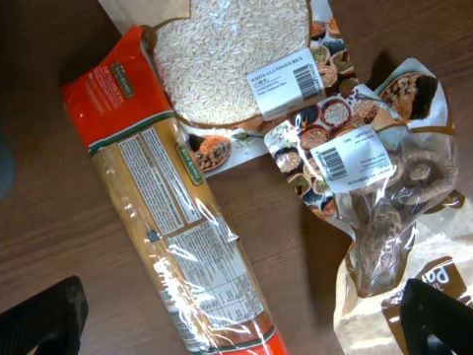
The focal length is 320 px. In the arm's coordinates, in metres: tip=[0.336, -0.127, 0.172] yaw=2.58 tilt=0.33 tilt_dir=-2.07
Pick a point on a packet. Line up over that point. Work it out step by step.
Packet: at (182, 237)
Where the gripper would land: (249, 195)
Gap right in the image: about -0.048 m
Gap up in the image: about -0.025 m
Image right, in the arm's axes = (cos(yaw), sin(yaw)) = (cos(2.58), sin(2.58)) = (-0.846, 0.533)
Image up, in the arm's axes = (-sin(yaw), cos(yaw)) = (-0.533, -0.846)
Move = gap right * image right + gap up * image up = -0.048 * (-0.846, 0.533) + (-0.025) * (-0.533, -0.846) = (0.054, -0.004) m
Target = tip + move = (0.336, -0.127) + (0.054, -0.004) = (0.390, -0.131) m
Length of the move = sqrt(0.054^2 + (-0.004)^2) = 0.054 m
Lined up already (within 0.02 m)? 0.054 >= 0.02, so no
